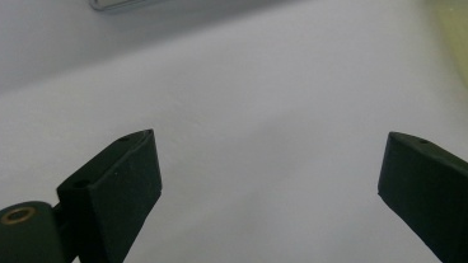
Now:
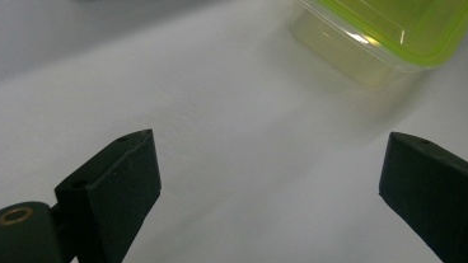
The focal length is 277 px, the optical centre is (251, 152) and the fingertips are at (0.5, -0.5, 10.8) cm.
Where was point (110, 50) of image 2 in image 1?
[128, 60]
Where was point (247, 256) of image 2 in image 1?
[246, 256]
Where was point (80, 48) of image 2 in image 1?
[101, 58]
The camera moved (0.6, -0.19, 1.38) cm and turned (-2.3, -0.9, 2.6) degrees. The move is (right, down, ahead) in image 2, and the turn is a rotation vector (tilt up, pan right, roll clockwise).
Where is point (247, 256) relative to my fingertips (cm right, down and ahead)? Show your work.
Match in image 1: (246, 256)
Lens distortion: small, but there's too little parallax to triangulate reliably
Depth by eye ≈ 15.2 cm
Right of the camera = (x - centre x) · depth / focal length = (247 - 251) · 15.2 / 277 = -0.2 cm
Down from the camera = (y - centre y) · depth / focal length = (256 - 152) · 15.2 / 277 = 5.7 cm
From the fingertips = (right, down, depth) - fingertips = (-0.2, 5.7, 15.2) - (0.5, -0.5, 10.8) = (-0.7, 6.2, 4.4) cm
Is that point where the fingertips would close? no
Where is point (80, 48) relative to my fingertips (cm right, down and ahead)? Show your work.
Match in image 1: (101, 58)
Lens distortion: small
Corrected for the turn = (101, 58) rotated by (2.3, 0.9, -2.6) degrees = (100, 53)
Parallax in x = 100 - 80 = 20 px
Pixels from centre = 100 - 251 = -151 px
Depth = (focal length · move right - pixels from centre · move ahead) / parallax = (277 · 0.6 - (-151) · 1.38) / 20 = (166.2 - (-208.38)) / 20 = 374.58 / 20 = 18.7 cm
Right of the camera ≈ -11.7 cm
Down from the camera ≈ -7.1 cm
From the fingertips = (right, down, depth) - fingertips = (-11.7, -7.1, 18.7) - (0.5, -0.5, 10.8) = (-12.2, -6.6, 7.9) cm
Is that point where the fingertips would close? no
